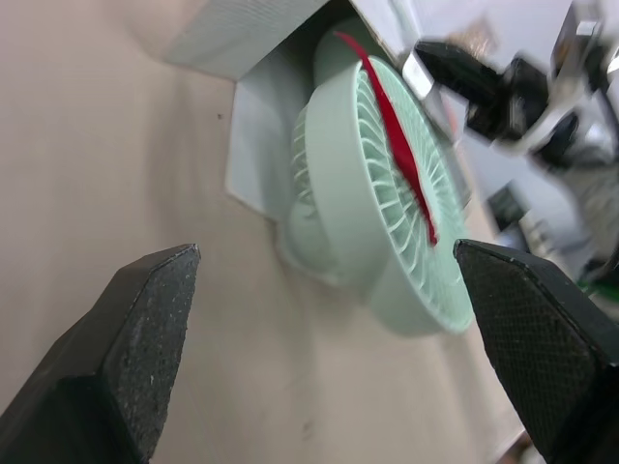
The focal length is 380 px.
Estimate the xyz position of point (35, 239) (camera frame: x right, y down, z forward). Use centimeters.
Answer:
(-8.1, 0.3, 11.2)

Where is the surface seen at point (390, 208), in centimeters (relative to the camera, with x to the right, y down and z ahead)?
(3.0, -0.8, 13.9)

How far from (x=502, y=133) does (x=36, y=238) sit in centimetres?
28.8

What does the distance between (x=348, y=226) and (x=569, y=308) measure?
7.7 cm

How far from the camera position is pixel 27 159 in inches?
4.70

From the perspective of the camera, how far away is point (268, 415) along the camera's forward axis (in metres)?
0.155

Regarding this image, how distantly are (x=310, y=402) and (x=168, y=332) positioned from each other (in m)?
0.121

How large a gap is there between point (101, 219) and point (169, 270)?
0.068 metres

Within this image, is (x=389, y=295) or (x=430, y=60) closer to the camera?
(x=389, y=295)

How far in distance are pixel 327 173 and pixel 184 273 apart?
0.219 feet

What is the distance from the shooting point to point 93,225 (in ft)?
0.418

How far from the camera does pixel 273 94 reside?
0.255 metres

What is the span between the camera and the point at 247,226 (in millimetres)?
189

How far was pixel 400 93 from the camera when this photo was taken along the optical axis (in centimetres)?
19.7

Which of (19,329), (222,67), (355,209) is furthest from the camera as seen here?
(222,67)

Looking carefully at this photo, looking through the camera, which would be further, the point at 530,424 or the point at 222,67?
the point at 222,67

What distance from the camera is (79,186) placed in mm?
129

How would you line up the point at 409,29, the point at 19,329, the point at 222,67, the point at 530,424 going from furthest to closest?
the point at 409,29 > the point at 222,67 > the point at 19,329 > the point at 530,424

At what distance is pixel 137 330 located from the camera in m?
0.064

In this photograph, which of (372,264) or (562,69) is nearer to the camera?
(372,264)

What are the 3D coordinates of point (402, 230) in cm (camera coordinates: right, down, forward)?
(3.5, 0.0, 14.2)

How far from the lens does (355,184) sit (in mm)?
130

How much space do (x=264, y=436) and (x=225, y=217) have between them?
96 mm
